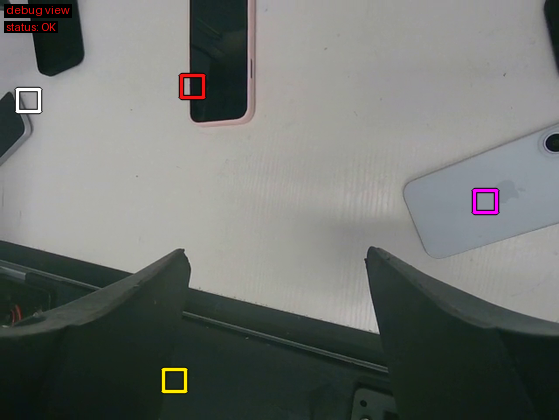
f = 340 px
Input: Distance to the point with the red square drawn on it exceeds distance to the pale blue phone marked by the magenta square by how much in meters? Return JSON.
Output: {"answer_m": 0.092}
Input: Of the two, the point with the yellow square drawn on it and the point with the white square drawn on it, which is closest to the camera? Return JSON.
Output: {"answer": "point with the yellow square drawn on it"}
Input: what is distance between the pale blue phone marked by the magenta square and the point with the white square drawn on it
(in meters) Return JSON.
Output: {"answer_m": 0.577}
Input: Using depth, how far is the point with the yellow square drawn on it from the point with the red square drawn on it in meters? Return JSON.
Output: {"answer_m": 0.333}
